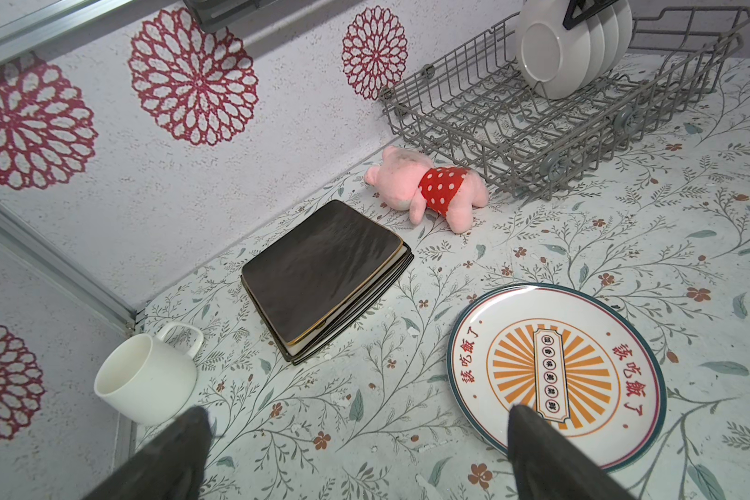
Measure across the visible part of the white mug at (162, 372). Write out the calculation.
Actual size ≈ 11.4 cm
Edge pixels: (122, 343), (191, 393)
Size in the image = sqrt((191 - 122)^2 + (393 - 343)^2) = 85 px
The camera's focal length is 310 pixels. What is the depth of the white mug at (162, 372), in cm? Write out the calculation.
Depth = focal length * actual size / size in the image = 310 * 11.4 / 85 = 41.6 cm
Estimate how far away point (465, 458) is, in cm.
28.8
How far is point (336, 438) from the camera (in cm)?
34.0
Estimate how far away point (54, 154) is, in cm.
51.5
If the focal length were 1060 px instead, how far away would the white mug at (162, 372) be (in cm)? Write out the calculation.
Depth = focal length * actual size / size in the image = 1060 * 11.4 / 85 = 142.2 cm
